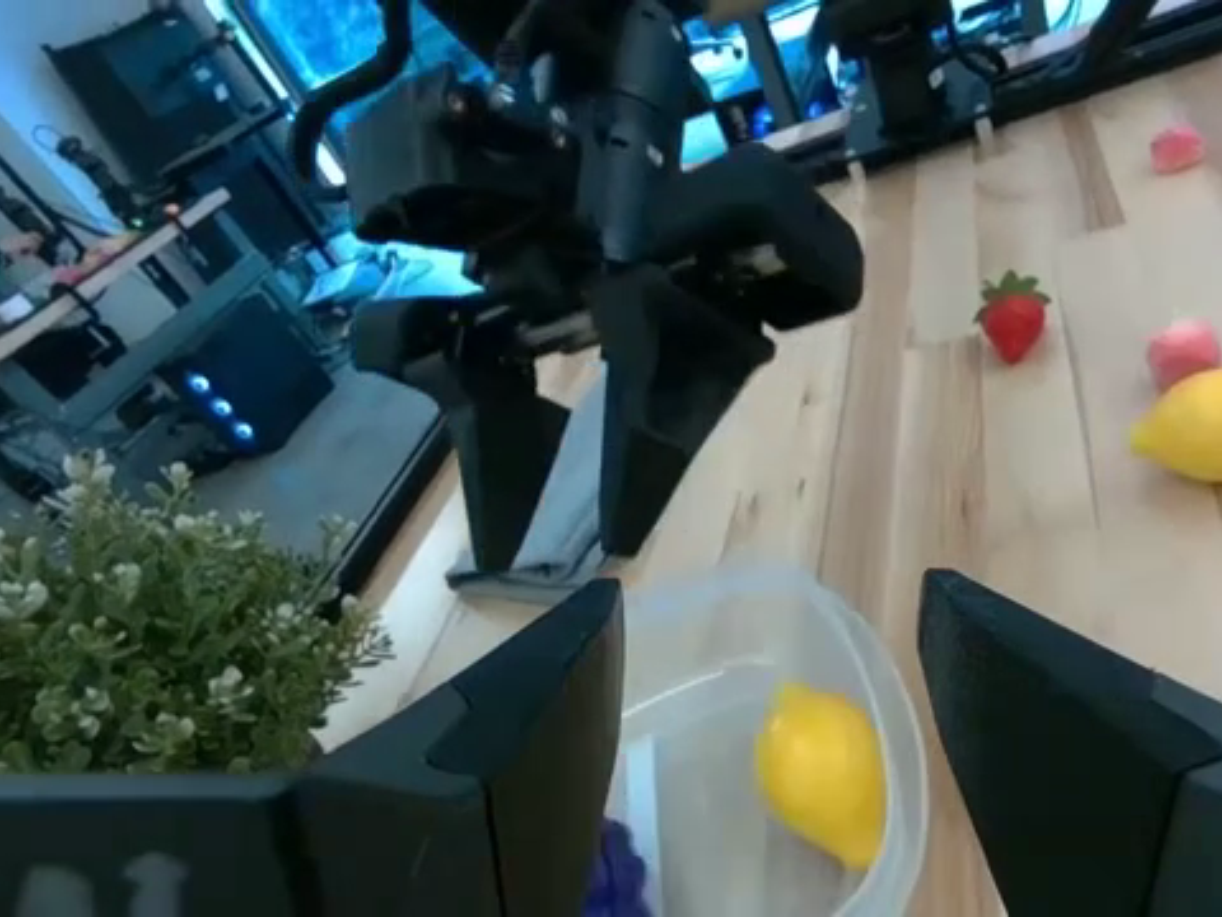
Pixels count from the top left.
is a 3 cm opening between the fingers too small for the yellow fruit at (x=821, y=773)?
[A] Yes
[B] No
=> [A]
If someone slid the yellow fruit at (x=821, y=773) over to the container at (x=742, y=632), would it travel up or down in the frame?
[A] down
[B] up
=> [B]
With the gripper camera fixed, should the yellow fruit at (x=821, y=773) be shifted right or left to centre it horizontally?
[A] right
[B] left
=> [B]
Is the width of the red strawberry at (x=1014, y=301) larger than 2 cm?
[A] No
[B] Yes
=> [B]
Horizontal direction for moving the yellow fruit at (x=821, y=773) to the red strawberry at (x=1014, y=301)? (left/right)
[A] right
[B] left
=> [A]
